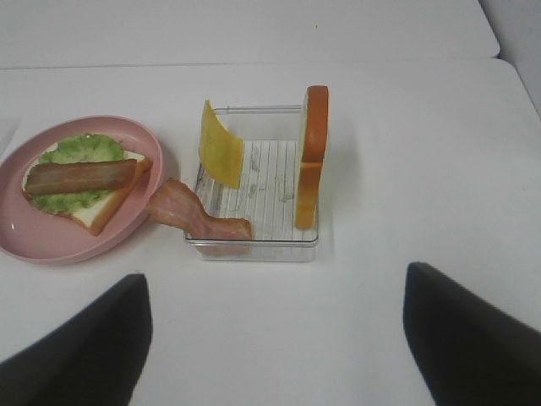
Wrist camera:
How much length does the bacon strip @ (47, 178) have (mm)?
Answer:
125 mm
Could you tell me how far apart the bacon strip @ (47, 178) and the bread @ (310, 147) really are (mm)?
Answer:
317 mm
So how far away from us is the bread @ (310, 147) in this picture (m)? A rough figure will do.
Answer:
0.37 m
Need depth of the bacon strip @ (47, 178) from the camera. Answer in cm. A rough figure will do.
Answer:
49 cm
